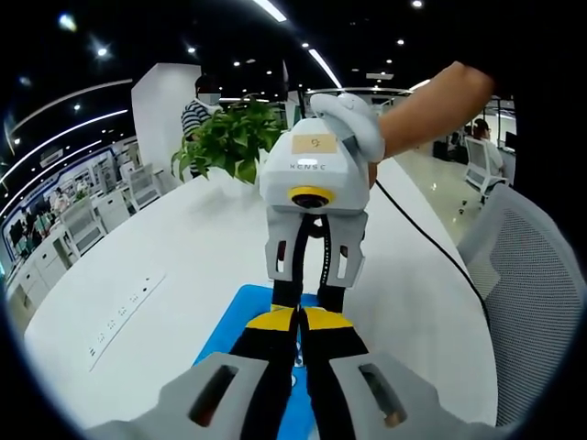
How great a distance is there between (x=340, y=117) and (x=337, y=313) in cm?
14.2

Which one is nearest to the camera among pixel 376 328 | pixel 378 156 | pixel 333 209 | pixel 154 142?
pixel 378 156

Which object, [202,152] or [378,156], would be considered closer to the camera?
[378,156]

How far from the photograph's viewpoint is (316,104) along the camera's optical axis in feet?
0.363

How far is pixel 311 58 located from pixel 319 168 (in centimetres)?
503.8

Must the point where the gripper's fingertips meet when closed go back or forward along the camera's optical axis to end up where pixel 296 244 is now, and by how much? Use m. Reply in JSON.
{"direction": "forward", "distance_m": 0.047}

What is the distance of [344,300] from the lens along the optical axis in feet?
0.822

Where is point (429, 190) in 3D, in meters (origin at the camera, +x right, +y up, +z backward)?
(2.089, 0.492, -2.537)

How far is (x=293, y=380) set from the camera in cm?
15.3

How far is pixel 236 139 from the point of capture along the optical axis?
0.468 meters

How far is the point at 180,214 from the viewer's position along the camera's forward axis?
1.944ft

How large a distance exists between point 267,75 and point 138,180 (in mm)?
3945

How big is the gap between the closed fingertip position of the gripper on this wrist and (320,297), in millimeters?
36

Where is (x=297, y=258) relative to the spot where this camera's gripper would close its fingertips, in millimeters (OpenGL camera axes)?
(-4, 27, -47)

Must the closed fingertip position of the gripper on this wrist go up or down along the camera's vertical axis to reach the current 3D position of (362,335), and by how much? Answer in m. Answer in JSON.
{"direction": "down", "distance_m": 0.080}

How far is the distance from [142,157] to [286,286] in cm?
369.4

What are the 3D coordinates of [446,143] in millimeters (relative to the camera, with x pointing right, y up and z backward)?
(3866, 2029, -3655)

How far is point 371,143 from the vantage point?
4.04 inches

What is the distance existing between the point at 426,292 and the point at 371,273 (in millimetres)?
98

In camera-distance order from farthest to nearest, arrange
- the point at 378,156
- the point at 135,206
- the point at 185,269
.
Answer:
the point at 135,206, the point at 185,269, the point at 378,156

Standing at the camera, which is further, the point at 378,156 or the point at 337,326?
the point at 378,156

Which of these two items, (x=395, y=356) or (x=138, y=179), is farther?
(x=138, y=179)

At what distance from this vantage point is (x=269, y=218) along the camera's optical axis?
6.56 inches

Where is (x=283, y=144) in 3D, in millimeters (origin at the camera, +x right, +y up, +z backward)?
(-8, 45, -106)

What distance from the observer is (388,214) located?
0.439m

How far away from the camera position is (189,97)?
2535 millimetres

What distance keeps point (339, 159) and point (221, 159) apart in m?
0.490
